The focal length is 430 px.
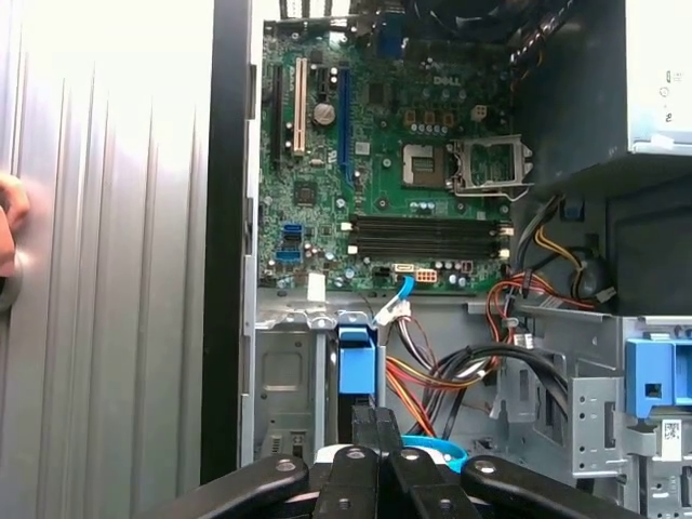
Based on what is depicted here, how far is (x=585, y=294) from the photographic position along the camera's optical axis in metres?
0.429

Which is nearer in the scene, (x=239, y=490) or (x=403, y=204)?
(x=239, y=490)

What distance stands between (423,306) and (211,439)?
251 millimetres

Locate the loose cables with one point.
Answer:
(453, 372)

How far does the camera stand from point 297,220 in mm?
402

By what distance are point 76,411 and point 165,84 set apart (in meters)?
0.321

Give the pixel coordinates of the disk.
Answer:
(358, 368)

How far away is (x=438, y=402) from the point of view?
0.366 metres

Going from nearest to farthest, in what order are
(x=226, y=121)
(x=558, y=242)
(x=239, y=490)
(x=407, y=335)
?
(x=239, y=490), (x=226, y=121), (x=407, y=335), (x=558, y=242)

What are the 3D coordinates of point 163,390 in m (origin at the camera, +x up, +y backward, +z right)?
(-0.120, -0.403, -0.173)

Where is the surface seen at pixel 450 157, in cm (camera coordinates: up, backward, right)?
(10.5, -41.9, 10.3)

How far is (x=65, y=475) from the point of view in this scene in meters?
0.390

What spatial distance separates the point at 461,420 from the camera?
1.396ft

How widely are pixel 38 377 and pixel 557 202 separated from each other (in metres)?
0.517

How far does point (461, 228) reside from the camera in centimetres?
41.1

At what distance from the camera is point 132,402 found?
1.311ft

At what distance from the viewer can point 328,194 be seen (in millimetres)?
406

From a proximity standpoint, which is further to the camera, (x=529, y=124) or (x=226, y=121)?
(x=529, y=124)

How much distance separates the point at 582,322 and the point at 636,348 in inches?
2.03
